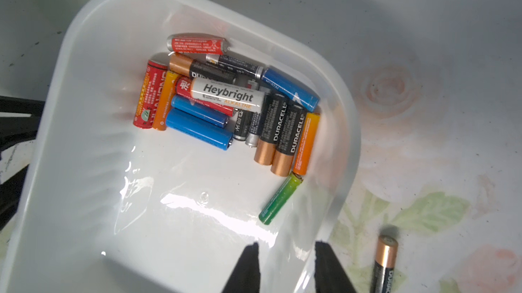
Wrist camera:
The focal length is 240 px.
The TCP reaches the batteries located at (228,103) after a tool-frame translation of 0.036 metres left, 0.021 metres up and 0.087 metres forward.
